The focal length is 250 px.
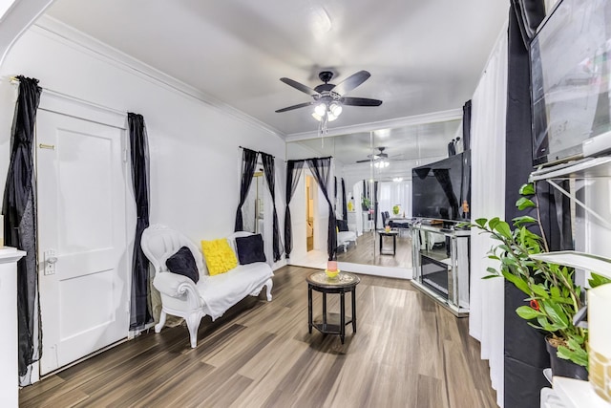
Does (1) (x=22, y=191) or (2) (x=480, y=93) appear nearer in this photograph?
(1) (x=22, y=191)

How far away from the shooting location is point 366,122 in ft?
16.0

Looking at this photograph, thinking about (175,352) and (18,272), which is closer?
(18,272)

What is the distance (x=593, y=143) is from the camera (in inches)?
29.2

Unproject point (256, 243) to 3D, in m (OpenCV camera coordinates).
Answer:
(-0.75, 0.60, 3.88)

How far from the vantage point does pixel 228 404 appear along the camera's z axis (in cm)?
181

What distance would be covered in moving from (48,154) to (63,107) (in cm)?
43

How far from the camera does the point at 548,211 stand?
129 centimetres

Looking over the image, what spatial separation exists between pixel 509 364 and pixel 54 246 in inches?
132

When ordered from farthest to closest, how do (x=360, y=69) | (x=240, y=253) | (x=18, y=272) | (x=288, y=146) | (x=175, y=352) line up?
(x=288, y=146) → (x=240, y=253) → (x=360, y=69) → (x=175, y=352) → (x=18, y=272)

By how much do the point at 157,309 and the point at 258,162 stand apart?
2.84 meters

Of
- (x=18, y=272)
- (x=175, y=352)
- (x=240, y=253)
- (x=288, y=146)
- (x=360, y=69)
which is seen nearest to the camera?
(x=18, y=272)

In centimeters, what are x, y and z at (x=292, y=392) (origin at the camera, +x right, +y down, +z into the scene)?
(-10, 142, 192)

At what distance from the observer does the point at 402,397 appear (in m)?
1.86

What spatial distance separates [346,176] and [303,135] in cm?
131

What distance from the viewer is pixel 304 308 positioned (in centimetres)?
343

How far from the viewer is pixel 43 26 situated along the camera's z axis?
6.74ft

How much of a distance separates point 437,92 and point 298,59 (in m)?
2.11

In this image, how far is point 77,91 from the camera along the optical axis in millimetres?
2307

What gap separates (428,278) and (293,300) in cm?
211

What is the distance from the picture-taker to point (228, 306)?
9.41 ft

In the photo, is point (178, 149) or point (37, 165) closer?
point (37, 165)

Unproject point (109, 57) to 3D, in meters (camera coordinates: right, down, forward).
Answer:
(-1.93, -1.44, 2.51)
